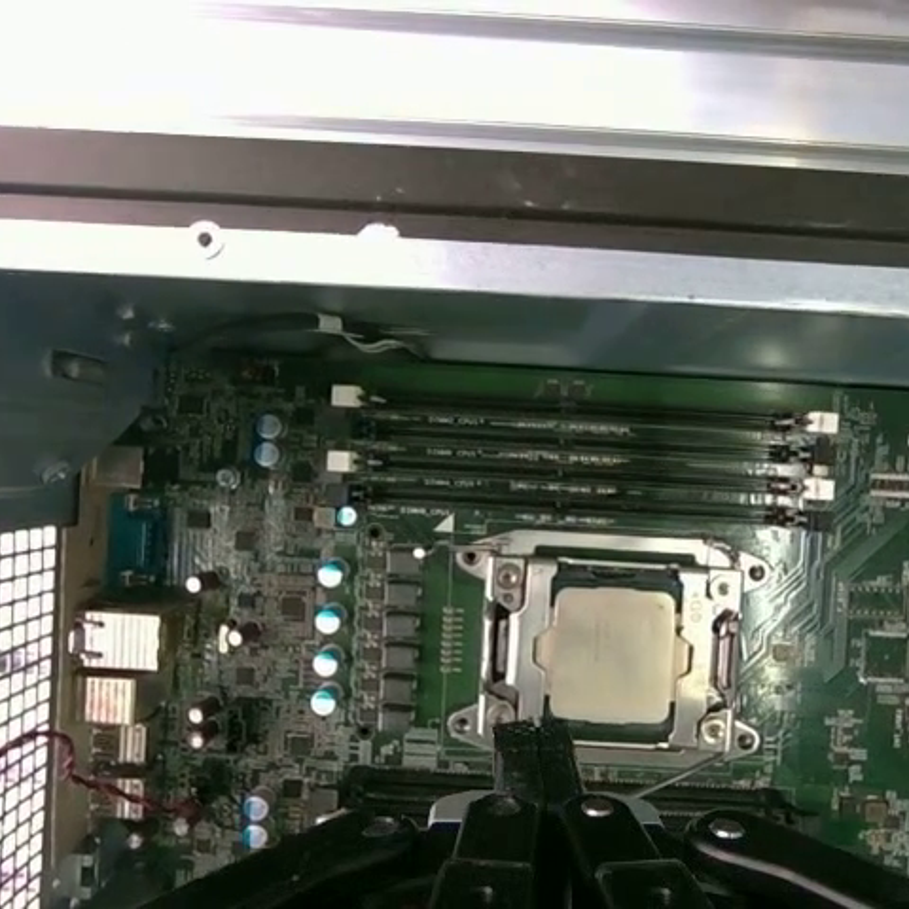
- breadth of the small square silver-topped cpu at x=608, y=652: 1.8 inches
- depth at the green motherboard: 9.1 inches
